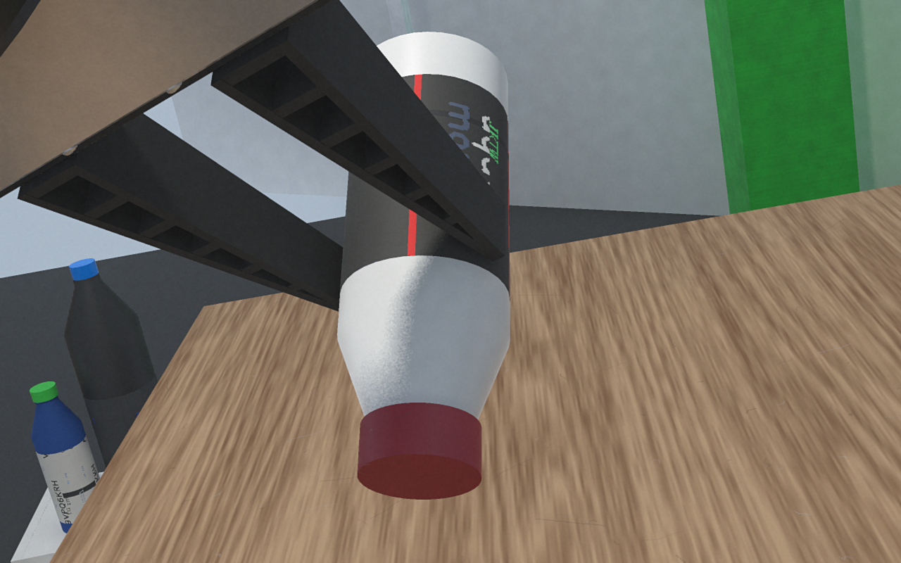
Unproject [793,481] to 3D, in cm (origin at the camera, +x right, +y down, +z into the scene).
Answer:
(17.7, 10.3, 62.6)

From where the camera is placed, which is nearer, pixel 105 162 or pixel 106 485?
pixel 105 162

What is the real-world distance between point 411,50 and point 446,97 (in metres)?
0.02

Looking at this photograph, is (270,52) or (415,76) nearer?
(270,52)

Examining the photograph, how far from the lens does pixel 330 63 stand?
24.4 centimetres

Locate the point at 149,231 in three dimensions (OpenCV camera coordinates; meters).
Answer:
(-0.073, -0.012, 0.293)

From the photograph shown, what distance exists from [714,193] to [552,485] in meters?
3.15

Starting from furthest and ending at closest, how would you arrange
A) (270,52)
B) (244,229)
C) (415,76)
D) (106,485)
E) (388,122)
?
(106,485), (415,76), (244,229), (388,122), (270,52)

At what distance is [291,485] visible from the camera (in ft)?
2.39

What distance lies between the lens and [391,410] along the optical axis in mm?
287

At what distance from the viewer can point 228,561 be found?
2.162ft

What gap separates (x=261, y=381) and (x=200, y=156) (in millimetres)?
608

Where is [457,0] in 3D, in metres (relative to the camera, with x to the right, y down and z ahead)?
(0.022, -0.945, 4.081)

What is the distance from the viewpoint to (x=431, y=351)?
0.951 ft

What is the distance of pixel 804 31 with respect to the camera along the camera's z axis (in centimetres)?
282.2

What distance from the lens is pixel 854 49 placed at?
128.12 inches

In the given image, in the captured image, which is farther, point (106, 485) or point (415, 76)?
point (106, 485)

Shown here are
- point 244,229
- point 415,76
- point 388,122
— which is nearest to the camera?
point 388,122

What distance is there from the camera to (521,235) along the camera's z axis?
392.0 cm

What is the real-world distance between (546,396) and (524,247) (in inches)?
119.43

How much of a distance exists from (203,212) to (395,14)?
9.386 ft

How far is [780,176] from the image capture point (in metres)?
2.94

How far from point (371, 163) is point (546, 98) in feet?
12.40
